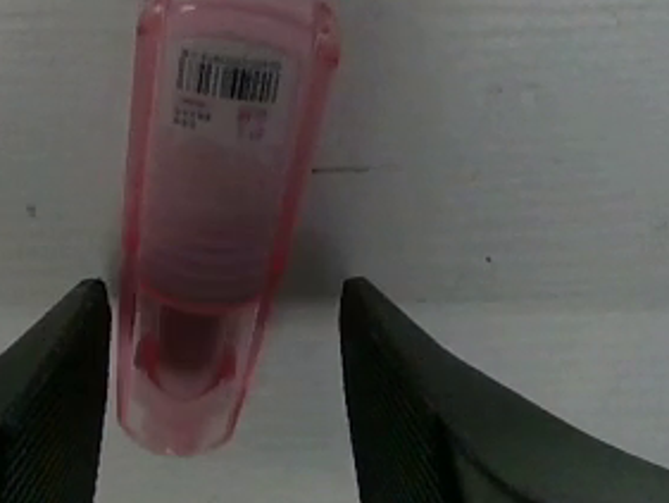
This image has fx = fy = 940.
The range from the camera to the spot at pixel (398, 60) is 13.4 cm.
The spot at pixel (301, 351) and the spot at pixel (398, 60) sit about 5.6 cm from each other.
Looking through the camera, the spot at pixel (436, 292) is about 15.9 cm away.
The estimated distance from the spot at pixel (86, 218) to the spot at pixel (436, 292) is 5.9 cm.
